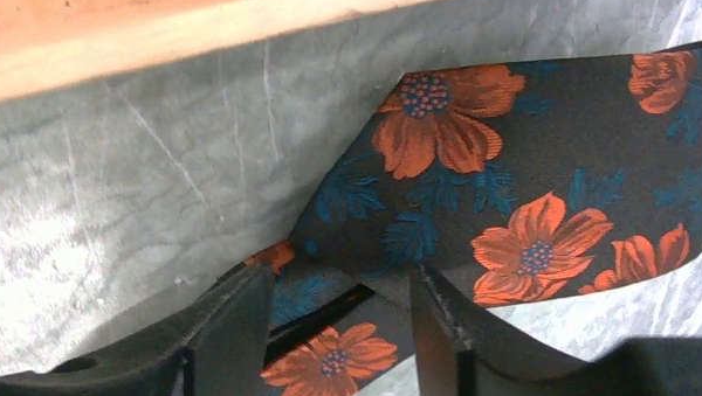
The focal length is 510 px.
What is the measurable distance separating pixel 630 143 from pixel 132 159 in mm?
139

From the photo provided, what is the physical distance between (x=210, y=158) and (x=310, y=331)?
61 mm

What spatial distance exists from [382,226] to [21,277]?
3.70 inches

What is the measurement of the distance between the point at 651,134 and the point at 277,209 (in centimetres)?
11.3

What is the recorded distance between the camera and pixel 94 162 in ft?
0.409

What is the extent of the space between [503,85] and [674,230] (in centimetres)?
8.0

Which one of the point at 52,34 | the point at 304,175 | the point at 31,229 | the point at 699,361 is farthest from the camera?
the point at 304,175

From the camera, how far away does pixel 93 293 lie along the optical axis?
0.446 ft

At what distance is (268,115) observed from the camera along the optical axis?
0.137 m

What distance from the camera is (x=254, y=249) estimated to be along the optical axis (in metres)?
0.150

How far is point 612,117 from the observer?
0.146 meters

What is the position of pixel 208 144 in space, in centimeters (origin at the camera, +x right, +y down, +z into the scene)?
(-3.7, -1.4, 13.4)

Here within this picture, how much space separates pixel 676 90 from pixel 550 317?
0.108 meters

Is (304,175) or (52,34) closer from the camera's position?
(52,34)

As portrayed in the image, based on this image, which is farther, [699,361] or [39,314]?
[39,314]

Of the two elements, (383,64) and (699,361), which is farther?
(383,64)

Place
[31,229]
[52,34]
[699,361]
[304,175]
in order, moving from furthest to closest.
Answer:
1. [304,175]
2. [31,229]
3. [52,34]
4. [699,361]

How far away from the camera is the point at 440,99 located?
138 millimetres

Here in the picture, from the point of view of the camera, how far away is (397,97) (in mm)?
139

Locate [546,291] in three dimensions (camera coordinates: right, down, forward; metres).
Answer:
(0.063, 0.030, 0.160)

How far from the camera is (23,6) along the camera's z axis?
0.105 m

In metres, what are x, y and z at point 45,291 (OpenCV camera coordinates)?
(-0.079, 0.024, 0.131)

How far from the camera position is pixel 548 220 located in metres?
0.152
